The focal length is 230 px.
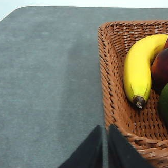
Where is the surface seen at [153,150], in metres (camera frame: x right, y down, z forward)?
(0.056, 0.054, 0.187)

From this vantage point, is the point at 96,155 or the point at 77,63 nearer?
the point at 96,155

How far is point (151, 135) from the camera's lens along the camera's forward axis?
268mm

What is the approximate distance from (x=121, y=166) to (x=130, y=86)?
21.9 centimetres

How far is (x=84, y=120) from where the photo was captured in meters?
0.304

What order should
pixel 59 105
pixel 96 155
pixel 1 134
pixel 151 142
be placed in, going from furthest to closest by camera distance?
pixel 59 105 → pixel 1 134 → pixel 151 142 → pixel 96 155

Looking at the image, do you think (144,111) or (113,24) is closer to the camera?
(144,111)

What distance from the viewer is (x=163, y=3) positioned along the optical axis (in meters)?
0.684

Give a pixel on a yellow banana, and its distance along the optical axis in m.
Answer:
(138,68), 0.313 m

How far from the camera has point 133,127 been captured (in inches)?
10.87

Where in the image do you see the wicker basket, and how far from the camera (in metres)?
[112,76], 0.278 metres

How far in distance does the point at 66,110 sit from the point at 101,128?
5.9 centimetres

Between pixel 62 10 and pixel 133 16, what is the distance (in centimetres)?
20.9

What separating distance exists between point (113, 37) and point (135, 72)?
127mm

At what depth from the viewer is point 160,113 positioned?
0.281m

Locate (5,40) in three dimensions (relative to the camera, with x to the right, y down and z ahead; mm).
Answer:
(-170, -95, 524)

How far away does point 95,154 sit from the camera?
9.2 centimetres

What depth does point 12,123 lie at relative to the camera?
12.18 inches

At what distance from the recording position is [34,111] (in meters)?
0.325
